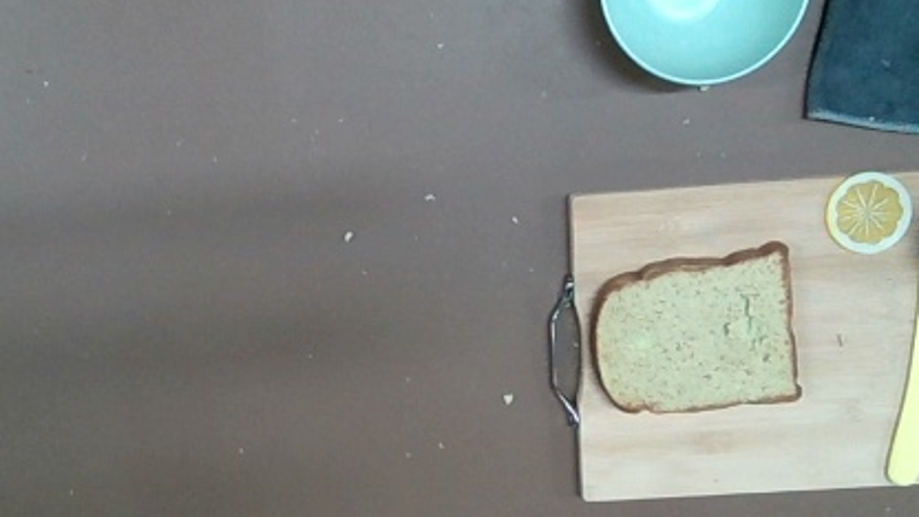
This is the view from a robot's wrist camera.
The bread slice at pixel x=696, y=330 measures 5.6 in across.
The estimated distance from the cutting board at pixel x=721, y=445 to the bread slice at pixel x=696, y=330 is 3.6 in.
